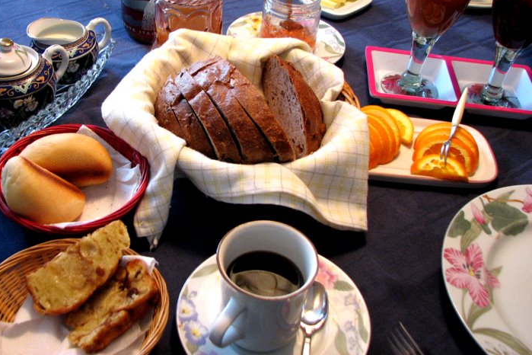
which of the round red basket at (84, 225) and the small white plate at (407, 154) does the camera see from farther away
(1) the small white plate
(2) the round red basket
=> 1
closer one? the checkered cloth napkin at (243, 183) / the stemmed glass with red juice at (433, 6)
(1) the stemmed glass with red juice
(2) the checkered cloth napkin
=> 2
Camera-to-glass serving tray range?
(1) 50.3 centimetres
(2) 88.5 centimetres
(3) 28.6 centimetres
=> 2
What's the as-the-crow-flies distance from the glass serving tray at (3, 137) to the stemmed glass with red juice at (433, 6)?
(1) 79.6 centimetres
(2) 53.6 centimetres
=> 2
